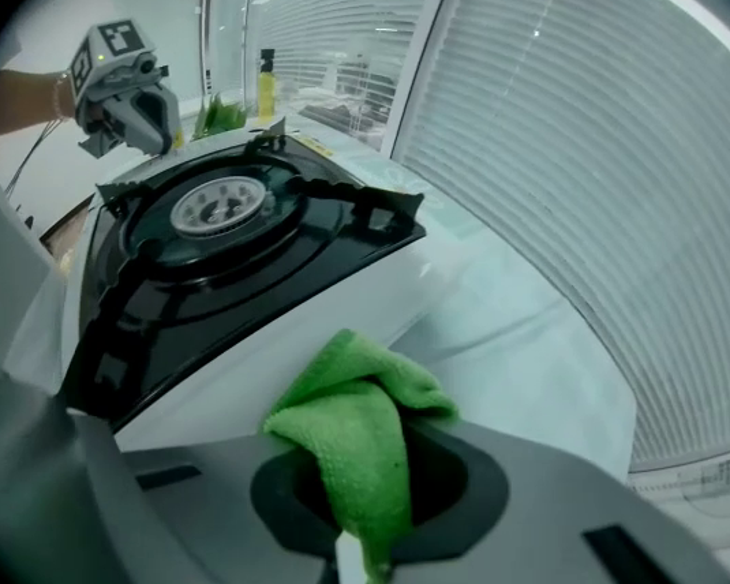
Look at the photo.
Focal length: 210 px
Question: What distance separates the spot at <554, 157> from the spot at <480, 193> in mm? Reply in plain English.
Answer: I'd say 143 millimetres.

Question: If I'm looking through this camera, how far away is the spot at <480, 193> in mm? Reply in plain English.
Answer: Approximately 334 millimetres.

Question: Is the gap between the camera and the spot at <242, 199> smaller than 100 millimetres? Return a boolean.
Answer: False

